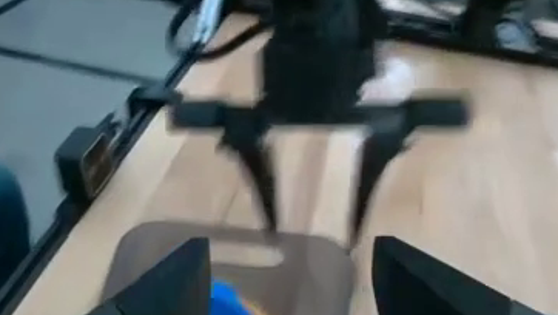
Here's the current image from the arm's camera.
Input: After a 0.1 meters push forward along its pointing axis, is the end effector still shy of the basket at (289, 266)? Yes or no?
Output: Yes
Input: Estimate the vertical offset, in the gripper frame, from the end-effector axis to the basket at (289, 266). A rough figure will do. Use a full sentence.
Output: In end-effector coordinates, the vertical delta from the gripper's pointing axis to the basket at (289, 266) is 0.15 meters down.
